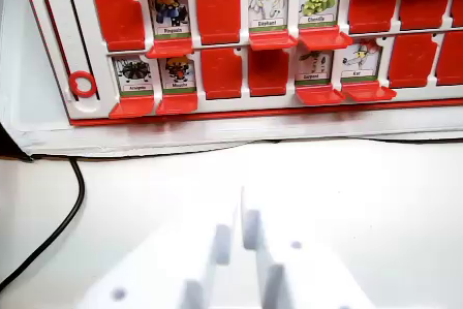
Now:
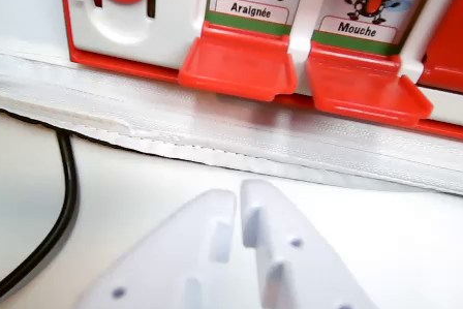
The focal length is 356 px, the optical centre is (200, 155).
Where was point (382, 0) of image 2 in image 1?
[183, 73]
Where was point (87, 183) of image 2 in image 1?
[88, 180]
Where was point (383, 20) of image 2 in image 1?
[187, 79]
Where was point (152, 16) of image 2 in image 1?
[99, 99]
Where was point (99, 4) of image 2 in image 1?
[77, 99]
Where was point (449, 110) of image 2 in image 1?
[224, 105]
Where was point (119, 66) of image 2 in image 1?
[91, 122]
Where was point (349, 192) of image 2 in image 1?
[208, 153]
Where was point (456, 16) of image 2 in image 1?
[205, 72]
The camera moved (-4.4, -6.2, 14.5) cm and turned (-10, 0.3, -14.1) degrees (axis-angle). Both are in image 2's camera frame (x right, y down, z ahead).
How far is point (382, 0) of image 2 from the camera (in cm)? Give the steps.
Same point in image 1: (183, 73)
Lens distortion: small
With the camera's turn undone = (183, 73) rotated by (10, -0.3, 14.1) degrees = (210, 3)
Shift in x = 210 - 382 = -172 px
Pixels from centre = 210 - 200 = 10 px
Depth = (focal length * move right - pixels from centre * move ahead) / shift = (356 * (-4.4) - 10 * 14.5) / (-172) = (-1566.4 - 145) / (-172) = -1711.4 / (-172) = 10.0 cm
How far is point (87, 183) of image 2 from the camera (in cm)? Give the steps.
Same point in image 1: (88, 180)
Lens distortion: small
With the camera's turn undone = (88, 180) rotated by (10, -0.3, 14.1) degrees = (90, 90)
Shift in y = 90 - 183 = -93 px
Pixels from centre = 90 - 155 = -65 px
Depth = (focal length * move down - pixels from centre * move ahead) / shift = (356 * (-6.2) - (-65) * 14.5) / (-93) = (-2207.2 - (-942.5)) / (-93) = -1264.7 / (-93) = 13.6 cm
